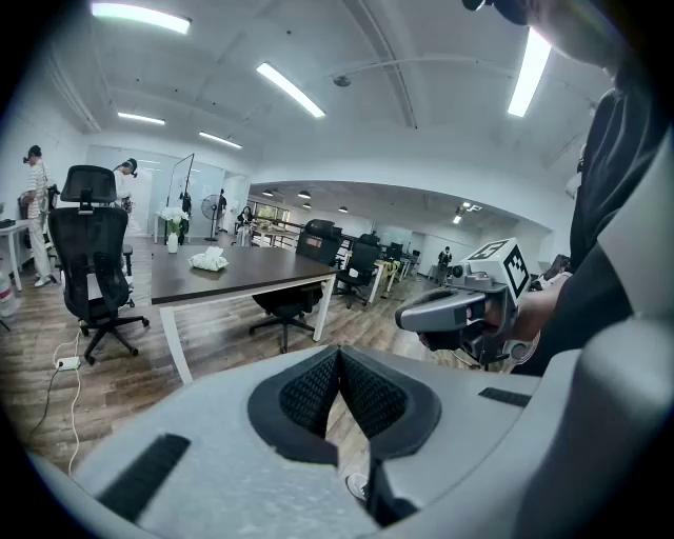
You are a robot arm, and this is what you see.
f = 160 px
Operator: Please tell me the depth of pixel (273, 123) as seen from the camera. Report lengths in m. Round it. Tell me briefly.
Robot: 3.3 m, roughly.
Operator: Find the depth of pixel (416, 183). Report lengths in m. Round it. Tell me briefly.
Robot: 2.5 m, roughly.
Operator: does the camera sit more than 3 m from pixel (325, 248)
Return a boolean.
Robot: False
Operator: Distance between pixel (325, 248) and pixel (364, 213) please
Report lengths in m. Round it. Tell me briefly.
Robot: roughly 3.5 m
Operator: I want the one farther from the camera, pixel (364, 213) or pixel (350, 260). Tell me briefly.
Robot: Pixel (364, 213) lies farther out.
Operator: At what distance from the camera does pixel (275, 200) appear (m)? Round it. Tell me briefly.
Robot: Pixel (275, 200) sits about 5.1 m away.
